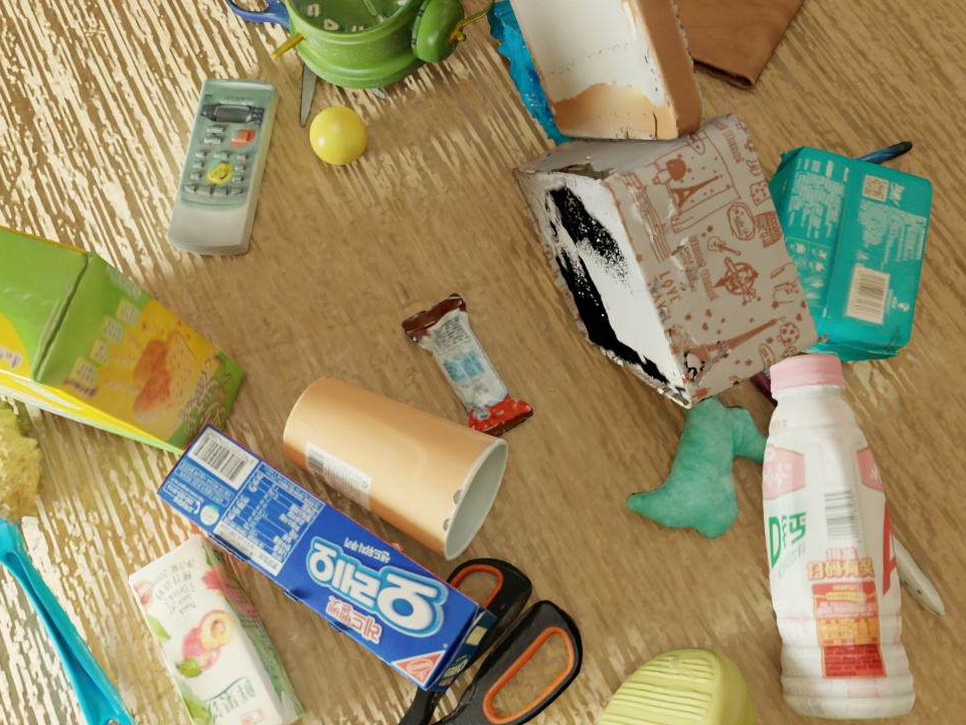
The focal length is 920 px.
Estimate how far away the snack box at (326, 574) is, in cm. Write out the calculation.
Edges: (180, 458), (470, 660)
Real span ~ 20.9 cm
Apparent span = sqrt((470 - 180)**2 + (660 - 458)**2) = 353 px
Distance from the camera = focal length * real span / apparent span = 920 * 20.9 / 353 = 54.5 cm
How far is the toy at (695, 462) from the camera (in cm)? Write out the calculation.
Edges: (735, 406), (674, 528)
Real span ~ 8.3 cm
Apparent span = sqrt((735 - 674)**2 + (528 - 406)**2) = 136 px
Distance from the camera = focal length * real span / apparent span = 920 * 8.3 / 136 = 56.1 cm
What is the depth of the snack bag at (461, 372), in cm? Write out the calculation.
Edges: (428, 309), (506, 432)
Real span ~ 9.4 cm
Apparent span = sqrt((506 - 428)**2 + (432 - 309)**2) = 146 px
Distance from the camera = focal length * real span / apparent span = 920 * 9.4 / 146 = 59.2 cm
